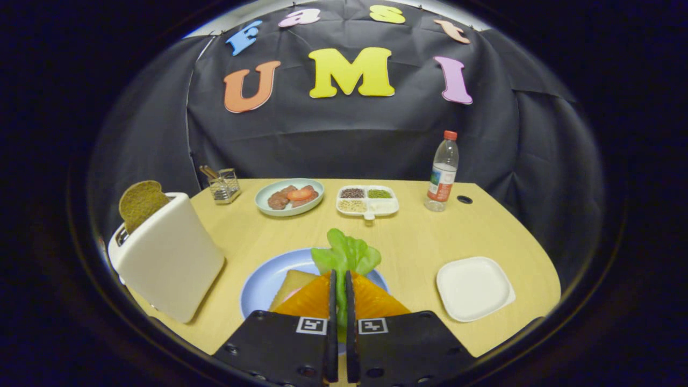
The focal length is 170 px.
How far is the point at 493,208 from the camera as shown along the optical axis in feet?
1.38

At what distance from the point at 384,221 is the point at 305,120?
577 mm

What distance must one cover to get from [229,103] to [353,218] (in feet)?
2.81

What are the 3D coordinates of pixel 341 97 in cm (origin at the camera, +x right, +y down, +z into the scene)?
(-3.1, -47.7, 61.0)

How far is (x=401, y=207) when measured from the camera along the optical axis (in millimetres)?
457

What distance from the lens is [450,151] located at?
1.145 ft

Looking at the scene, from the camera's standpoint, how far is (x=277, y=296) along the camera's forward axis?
17.9cm

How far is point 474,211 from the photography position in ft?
1.36

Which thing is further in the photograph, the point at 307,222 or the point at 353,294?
the point at 307,222

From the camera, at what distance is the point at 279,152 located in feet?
2.36

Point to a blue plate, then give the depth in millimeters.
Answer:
(258, 289), 186 millimeters

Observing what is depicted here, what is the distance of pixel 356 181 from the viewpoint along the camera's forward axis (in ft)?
2.06

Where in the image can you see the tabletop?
(419, 242)

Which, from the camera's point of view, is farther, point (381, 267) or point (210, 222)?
point (210, 222)

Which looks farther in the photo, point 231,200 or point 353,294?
point 231,200

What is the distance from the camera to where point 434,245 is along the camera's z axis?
30.4 cm

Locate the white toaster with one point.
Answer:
[169,258]

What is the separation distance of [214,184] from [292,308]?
562 millimetres

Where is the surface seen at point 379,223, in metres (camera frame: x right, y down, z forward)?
(0.071, 0.070, 0.393)

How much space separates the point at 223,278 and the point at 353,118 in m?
0.73
